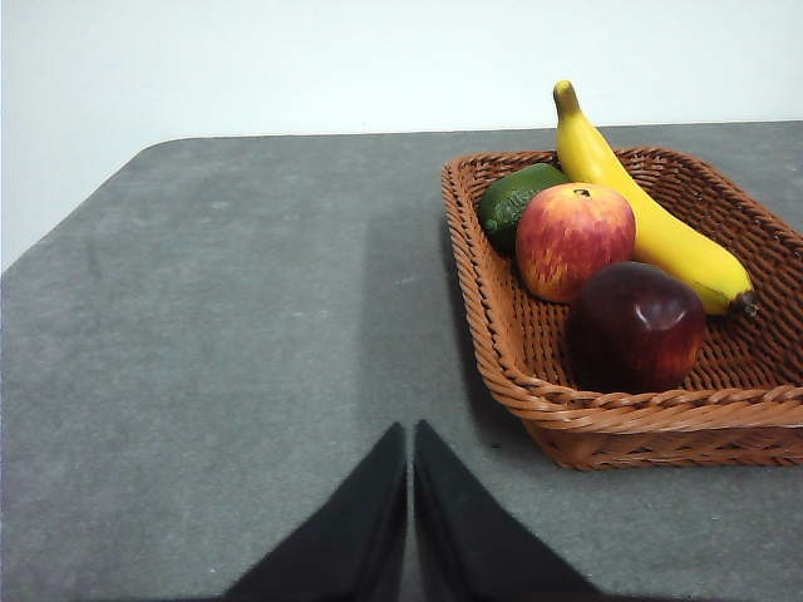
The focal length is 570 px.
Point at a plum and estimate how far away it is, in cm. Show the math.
Position in the image: (634, 326)
Opposite edges: (567, 322), (701, 334)
Size in pixels = √((701 − 567)² + (334 − 322)²) = 135 px
Real size ≈ 6.2 cm
Depth = focal length × real size / size in pixels = 570 × 6.2 / 135 = 26.2 cm
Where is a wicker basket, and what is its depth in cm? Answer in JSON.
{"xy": [527, 390], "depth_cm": 21.7}
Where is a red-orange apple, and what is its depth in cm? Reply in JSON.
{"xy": [574, 240], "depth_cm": 32.0}
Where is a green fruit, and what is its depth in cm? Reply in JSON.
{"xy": [515, 202], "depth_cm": 38.3}
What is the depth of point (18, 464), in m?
0.269
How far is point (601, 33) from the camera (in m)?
0.659
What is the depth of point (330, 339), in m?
0.349
